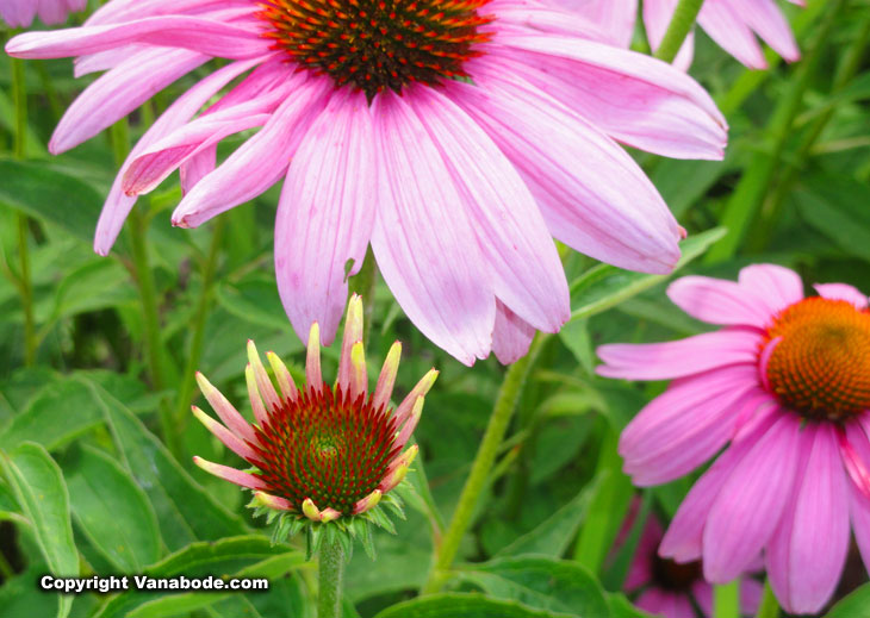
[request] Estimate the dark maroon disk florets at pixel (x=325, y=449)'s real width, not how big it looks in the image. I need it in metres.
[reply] about 0.020 metres
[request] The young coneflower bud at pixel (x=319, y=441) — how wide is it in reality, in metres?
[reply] about 0.034 metres
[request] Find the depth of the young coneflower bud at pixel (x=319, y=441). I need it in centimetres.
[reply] about 22.4 centimetres
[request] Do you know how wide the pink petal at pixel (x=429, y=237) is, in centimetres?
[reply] about 1.5 centimetres
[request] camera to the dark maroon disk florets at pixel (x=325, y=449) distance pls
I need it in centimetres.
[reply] about 22.2 centimetres
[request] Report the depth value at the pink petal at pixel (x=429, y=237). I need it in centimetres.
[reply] about 23.1 centimetres
